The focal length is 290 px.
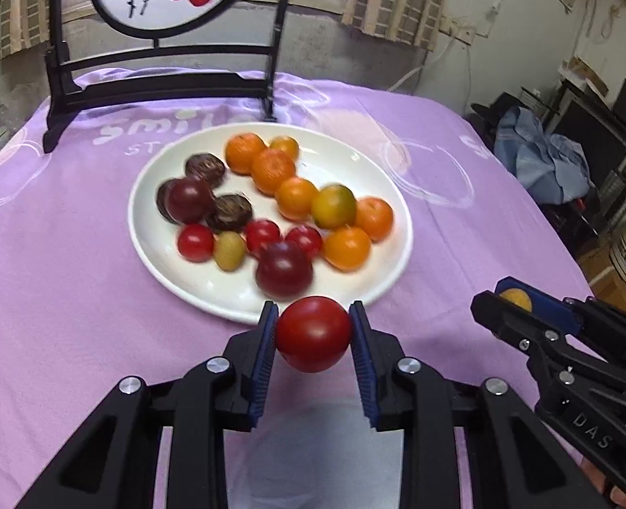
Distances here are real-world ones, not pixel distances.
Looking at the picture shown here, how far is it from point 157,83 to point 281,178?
0.893ft

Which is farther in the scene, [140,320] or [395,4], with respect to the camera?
[395,4]

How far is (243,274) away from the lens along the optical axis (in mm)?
224

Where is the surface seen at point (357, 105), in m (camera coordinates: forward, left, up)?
(0.451, -0.076, 0.254)

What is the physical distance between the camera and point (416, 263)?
27.9cm

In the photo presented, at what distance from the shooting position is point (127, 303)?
7.51 inches

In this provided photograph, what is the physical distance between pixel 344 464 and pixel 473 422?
13.2 centimetres

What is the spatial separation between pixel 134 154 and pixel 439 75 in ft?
3.91

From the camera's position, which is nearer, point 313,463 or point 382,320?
point 313,463

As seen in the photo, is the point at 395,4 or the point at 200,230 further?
the point at 395,4

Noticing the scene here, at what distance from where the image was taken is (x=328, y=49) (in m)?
0.87

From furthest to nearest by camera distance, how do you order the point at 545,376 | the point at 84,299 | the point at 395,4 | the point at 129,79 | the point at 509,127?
the point at 509,127 → the point at 395,4 → the point at 129,79 → the point at 84,299 → the point at 545,376

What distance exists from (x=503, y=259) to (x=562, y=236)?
732 mm

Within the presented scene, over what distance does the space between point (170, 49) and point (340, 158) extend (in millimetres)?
283

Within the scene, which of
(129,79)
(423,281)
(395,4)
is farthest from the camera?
(395,4)

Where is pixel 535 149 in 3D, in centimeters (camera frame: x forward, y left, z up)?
(80.6, -83.2, 37.5)

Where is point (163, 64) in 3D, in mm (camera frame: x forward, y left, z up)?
(768, 528, 659)

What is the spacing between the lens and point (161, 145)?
30.2 cm

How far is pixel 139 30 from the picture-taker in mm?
260

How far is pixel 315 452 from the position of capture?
16.0 cm

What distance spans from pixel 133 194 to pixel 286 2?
1.014 feet

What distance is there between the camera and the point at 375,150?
0.38m

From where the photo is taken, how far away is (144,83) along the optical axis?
0.32 metres
